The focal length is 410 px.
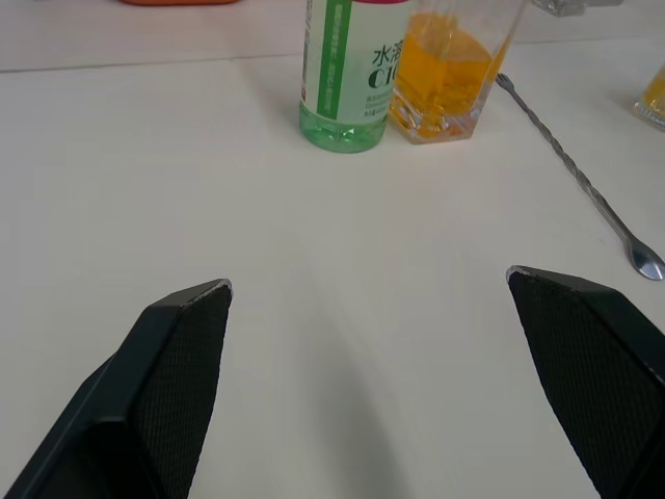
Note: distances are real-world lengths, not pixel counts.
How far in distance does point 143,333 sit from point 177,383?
10 mm

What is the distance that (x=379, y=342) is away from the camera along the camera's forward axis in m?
0.186

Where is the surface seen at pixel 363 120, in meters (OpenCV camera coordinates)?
(0.019, -0.079, 0.263)

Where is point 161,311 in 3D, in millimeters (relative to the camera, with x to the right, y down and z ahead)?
(-31, 12, 74)

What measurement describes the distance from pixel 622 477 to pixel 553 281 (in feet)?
0.118

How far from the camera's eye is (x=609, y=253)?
248 millimetres

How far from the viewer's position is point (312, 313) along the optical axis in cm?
19.4

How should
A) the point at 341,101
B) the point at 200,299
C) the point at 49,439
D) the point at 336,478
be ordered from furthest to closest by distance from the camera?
the point at 341,101
the point at 336,478
the point at 200,299
the point at 49,439

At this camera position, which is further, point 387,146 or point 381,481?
point 387,146

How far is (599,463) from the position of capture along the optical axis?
6.9 centimetres

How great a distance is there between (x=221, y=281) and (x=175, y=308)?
24 millimetres

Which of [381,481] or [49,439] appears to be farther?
[381,481]

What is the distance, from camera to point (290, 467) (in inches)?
5.70

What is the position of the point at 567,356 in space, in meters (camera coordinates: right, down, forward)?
(0.045, 0.021, 0.078)

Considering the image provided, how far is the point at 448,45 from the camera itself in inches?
9.87

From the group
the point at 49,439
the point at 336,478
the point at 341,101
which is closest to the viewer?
the point at 49,439

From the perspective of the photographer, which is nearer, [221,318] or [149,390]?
[149,390]

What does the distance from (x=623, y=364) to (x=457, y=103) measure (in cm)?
25.3

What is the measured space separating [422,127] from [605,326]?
0.793 feet

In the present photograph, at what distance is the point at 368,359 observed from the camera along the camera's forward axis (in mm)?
180

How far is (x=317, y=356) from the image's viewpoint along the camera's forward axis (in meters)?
0.179

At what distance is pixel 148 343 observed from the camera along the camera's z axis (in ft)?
0.216

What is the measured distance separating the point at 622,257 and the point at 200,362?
0.860 feet
